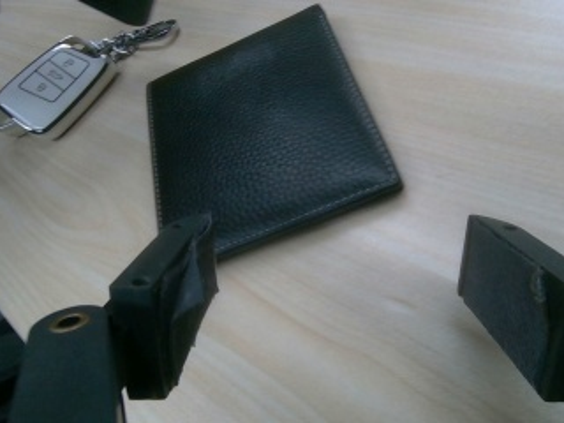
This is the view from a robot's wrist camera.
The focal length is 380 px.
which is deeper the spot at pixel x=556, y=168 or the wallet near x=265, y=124 the wallet near x=265, y=124
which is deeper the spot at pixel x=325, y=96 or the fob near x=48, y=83 the fob near x=48, y=83
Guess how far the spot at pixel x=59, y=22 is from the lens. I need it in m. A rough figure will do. 0.34 meters
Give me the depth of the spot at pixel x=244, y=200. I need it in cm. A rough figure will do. 16 centimeters
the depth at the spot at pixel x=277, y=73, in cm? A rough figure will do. 19 centimeters
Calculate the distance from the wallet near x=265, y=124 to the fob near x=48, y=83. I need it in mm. 156 millimeters
